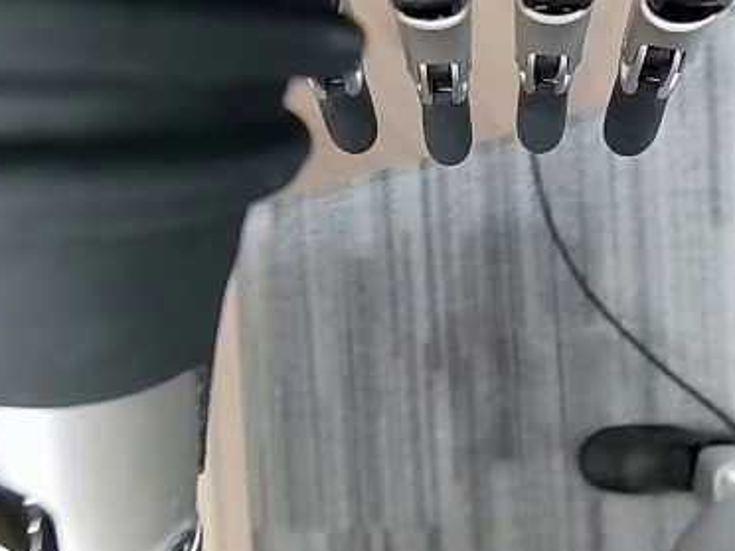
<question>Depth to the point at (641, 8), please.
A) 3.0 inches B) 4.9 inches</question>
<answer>B) 4.9 inches</answer>
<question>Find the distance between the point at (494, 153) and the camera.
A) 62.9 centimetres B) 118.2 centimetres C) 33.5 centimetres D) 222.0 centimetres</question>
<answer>A) 62.9 centimetres</answer>
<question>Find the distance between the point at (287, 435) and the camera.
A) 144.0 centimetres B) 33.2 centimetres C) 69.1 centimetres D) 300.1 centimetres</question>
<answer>C) 69.1 centimetres</answer>
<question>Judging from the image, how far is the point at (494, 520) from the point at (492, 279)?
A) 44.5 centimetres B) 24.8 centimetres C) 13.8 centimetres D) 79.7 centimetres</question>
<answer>B) 24.8 centimetres</answer>
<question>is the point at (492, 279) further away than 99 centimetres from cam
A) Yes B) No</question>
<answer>B) No</answer>
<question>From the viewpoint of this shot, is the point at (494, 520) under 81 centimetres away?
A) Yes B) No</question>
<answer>A) Yes</answer>
